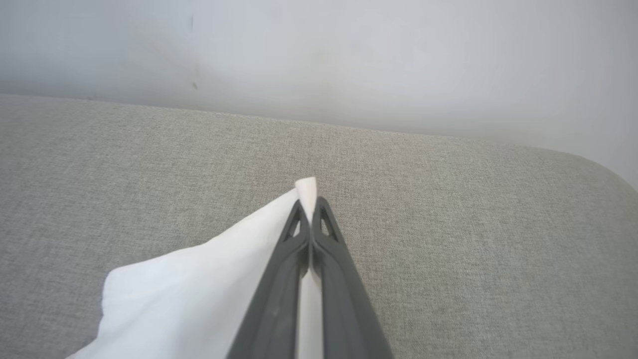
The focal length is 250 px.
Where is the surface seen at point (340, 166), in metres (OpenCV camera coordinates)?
(0.015, -0.024, 0.177)

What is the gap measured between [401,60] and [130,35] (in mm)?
315

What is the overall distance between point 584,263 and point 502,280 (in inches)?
2.78

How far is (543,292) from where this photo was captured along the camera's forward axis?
0.469 ft

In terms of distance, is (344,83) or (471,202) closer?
(471,202)

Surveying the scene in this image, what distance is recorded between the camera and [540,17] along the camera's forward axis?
21.9 centimetres

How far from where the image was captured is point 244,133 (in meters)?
0.190

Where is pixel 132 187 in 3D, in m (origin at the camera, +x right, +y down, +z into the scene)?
(-0.121, -0.007, 0.155)

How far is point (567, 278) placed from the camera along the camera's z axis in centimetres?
14.9

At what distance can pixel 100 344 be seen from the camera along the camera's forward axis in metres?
0.113

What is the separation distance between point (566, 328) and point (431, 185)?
115mm

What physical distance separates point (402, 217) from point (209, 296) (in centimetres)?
12.7

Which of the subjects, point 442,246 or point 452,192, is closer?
point 442,246

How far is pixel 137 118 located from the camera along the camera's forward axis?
0.632 feet

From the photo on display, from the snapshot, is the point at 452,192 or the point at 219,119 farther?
the point at 219,119

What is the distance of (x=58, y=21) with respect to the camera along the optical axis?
10.26 inches

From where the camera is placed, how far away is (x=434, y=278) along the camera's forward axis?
0.141 meters

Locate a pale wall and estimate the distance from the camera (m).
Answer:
(319, 50), 0.274 m
